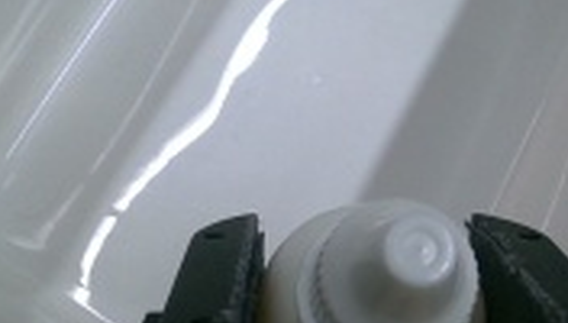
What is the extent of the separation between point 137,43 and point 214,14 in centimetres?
2.9

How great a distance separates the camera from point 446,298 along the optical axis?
0.078m

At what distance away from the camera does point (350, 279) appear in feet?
0.265

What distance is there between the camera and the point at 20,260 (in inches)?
8.89

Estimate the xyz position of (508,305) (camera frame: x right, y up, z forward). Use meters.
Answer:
(0.028, -0.018, 0.086)

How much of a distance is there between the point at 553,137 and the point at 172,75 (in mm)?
132

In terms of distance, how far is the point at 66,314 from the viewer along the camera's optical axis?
219mm

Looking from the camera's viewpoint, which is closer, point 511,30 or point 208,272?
point 208,272

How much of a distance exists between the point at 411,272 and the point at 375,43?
185 millimetres

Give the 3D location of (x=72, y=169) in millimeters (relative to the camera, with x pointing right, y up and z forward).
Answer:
(-70, -3, 236)

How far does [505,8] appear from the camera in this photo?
25.7cm

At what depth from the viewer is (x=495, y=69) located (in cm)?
24.8

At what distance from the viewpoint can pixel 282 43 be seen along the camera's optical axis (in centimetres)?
25.2

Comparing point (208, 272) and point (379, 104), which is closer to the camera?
point (208, 272)

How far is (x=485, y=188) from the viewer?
0.232 meters

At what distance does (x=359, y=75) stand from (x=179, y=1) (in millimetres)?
71

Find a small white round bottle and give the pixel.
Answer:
(375, 318)
